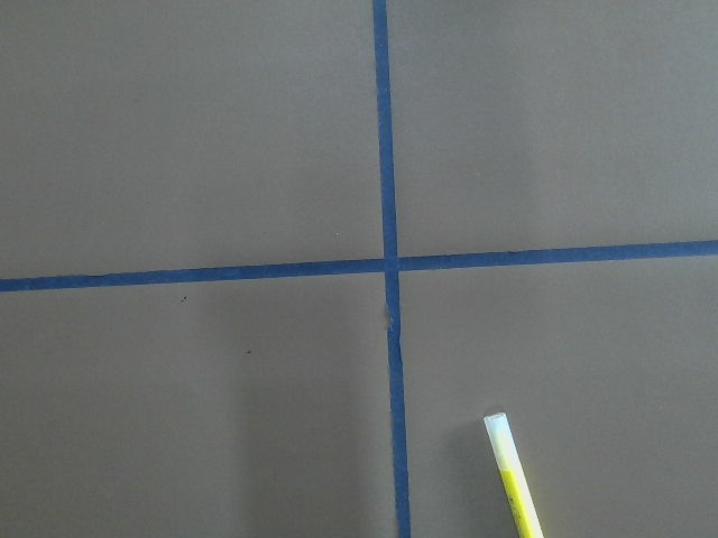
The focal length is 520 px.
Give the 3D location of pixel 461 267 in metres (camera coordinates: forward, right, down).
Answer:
(0.378, 0.074, 0.000)

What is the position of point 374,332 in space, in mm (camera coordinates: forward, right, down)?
(381, 10, 48)

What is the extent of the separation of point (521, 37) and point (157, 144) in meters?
0.287

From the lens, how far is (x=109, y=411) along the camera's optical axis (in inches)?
15.65

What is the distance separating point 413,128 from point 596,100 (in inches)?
5.22

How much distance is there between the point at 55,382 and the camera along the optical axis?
403mm

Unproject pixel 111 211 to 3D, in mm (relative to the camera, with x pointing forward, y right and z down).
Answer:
(405, -194, -44)

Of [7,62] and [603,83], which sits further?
[7,62]

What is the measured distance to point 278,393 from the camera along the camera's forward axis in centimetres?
38.6

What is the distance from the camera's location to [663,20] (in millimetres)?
372

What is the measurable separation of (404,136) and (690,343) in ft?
0.819

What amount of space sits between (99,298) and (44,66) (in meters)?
0.194

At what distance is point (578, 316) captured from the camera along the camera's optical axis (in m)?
0.368

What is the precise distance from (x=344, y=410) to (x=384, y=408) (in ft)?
0.095

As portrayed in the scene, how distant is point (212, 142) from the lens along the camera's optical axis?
40.0 centimetres

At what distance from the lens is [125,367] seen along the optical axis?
39.8cm

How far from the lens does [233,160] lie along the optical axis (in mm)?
398

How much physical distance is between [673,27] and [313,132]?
27.1cm

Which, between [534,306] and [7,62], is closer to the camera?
[534,306]

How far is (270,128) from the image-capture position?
1.300 feet
